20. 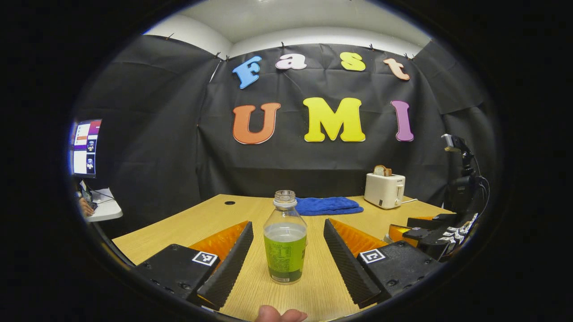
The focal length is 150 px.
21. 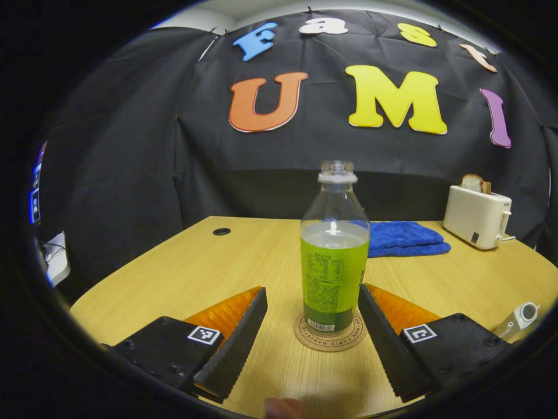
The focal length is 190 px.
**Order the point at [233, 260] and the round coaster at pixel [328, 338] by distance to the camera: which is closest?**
the round coaster at pixel [328, 338]

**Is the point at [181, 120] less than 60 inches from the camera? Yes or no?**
yes

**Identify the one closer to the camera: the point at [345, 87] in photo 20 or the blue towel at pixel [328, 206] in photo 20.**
the blue towel at pixel [328, 206] in photo 20

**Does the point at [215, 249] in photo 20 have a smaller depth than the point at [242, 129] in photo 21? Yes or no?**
yes

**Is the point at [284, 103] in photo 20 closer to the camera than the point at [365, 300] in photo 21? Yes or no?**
no

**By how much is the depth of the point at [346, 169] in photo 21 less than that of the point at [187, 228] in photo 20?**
7.7 inches

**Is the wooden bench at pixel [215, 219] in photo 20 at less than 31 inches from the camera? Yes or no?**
yes

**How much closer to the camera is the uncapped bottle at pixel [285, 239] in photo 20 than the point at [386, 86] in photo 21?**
10.0 inches

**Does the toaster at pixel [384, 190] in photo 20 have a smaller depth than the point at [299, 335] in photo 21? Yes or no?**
no

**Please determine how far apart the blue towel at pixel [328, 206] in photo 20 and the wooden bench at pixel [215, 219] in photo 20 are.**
16.9 inches

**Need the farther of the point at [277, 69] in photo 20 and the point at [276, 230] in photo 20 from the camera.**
the point at [277, 69] in photo 20

